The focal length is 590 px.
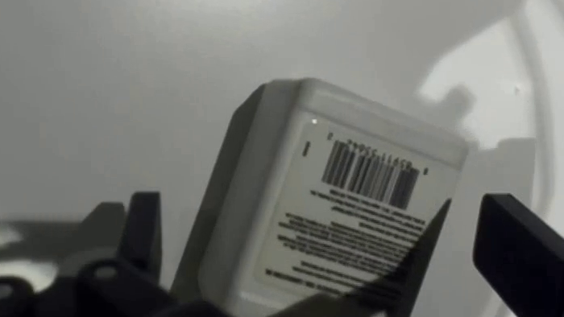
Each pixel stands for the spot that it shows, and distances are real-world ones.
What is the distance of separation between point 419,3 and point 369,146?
0.066 meters

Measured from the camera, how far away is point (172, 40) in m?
0.175

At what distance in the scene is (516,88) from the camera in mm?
226

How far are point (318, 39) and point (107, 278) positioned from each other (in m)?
0.113

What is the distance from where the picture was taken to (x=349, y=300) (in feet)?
0.554

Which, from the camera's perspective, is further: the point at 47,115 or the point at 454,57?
the point at 454,57

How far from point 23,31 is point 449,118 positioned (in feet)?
0.477

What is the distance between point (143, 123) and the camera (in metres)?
0.175

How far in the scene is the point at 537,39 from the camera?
22.6cm

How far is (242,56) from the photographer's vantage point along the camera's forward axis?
184 millimetres

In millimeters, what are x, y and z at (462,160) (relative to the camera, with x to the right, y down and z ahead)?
(52, 0, 180)

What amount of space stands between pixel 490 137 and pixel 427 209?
0.208 feet

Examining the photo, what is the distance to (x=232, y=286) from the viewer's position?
6.34 inches

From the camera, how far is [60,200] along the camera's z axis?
16.9cm

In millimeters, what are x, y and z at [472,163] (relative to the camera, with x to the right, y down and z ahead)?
(68, 2, 223)

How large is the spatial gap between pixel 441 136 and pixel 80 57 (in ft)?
0.351

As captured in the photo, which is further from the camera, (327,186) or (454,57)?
(454,57)

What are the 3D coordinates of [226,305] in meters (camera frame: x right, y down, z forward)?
(-0.015, 0.040, 0.161)

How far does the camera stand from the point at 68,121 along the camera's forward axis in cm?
16.6

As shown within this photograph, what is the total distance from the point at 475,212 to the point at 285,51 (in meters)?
0.095
